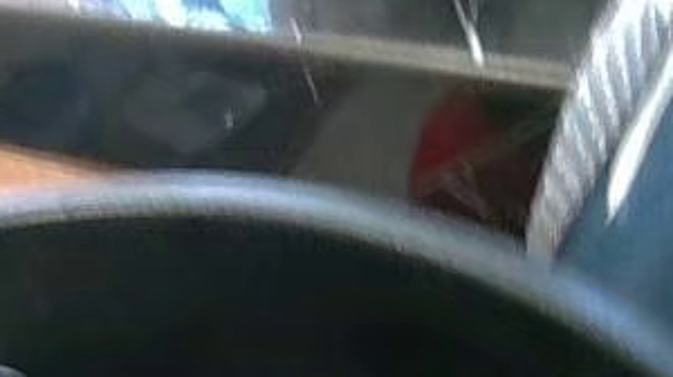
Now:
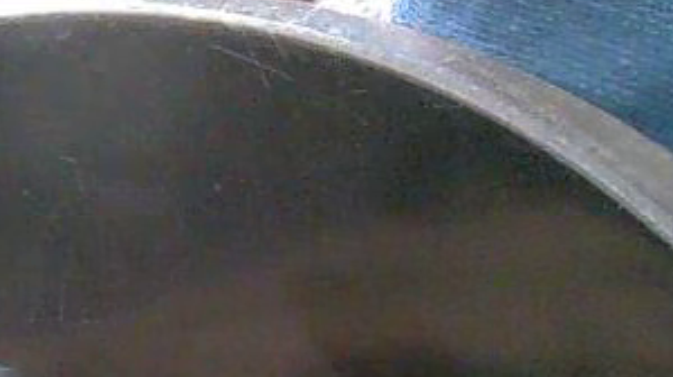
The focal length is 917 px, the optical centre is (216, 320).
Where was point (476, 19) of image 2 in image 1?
out of view
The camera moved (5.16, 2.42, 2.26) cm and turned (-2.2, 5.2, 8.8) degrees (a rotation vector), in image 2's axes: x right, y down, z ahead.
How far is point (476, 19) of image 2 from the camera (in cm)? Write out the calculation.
Same point in image 1: out of view, so can't triangulate
Depth by eye: about 26.4 cm
